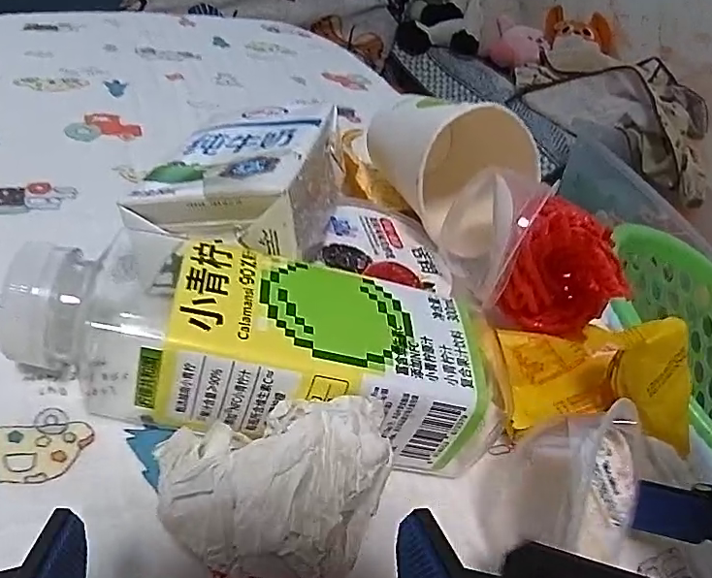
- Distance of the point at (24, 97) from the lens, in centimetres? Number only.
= 32.5
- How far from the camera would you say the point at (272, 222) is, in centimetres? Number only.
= 19.9
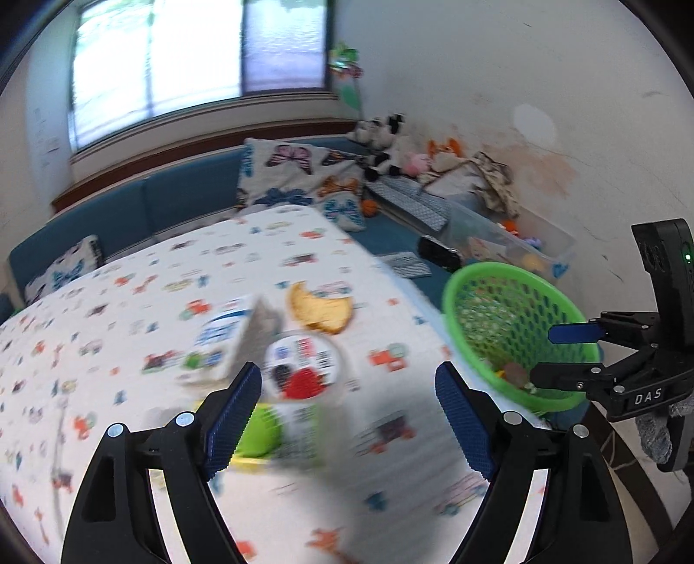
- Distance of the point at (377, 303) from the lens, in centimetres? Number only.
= 33.6
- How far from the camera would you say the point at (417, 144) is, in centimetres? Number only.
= 114.4
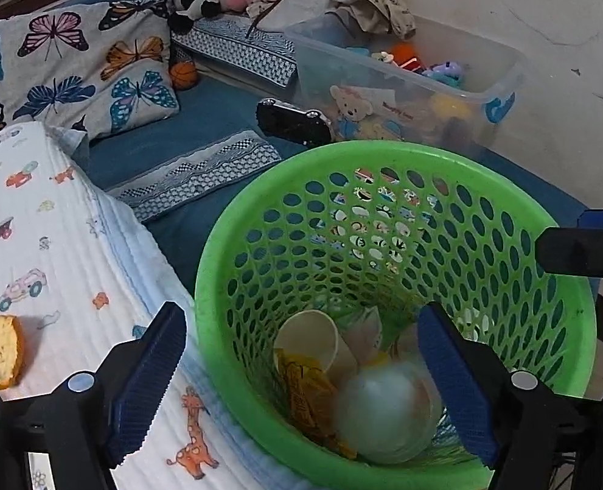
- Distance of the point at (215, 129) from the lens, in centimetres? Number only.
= 88.4
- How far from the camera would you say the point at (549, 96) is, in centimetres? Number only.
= 62.3
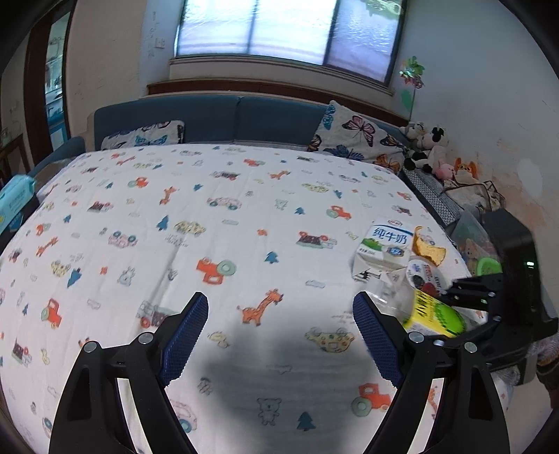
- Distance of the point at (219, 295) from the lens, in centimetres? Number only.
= 21.3
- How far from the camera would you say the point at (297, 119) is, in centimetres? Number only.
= 109.8
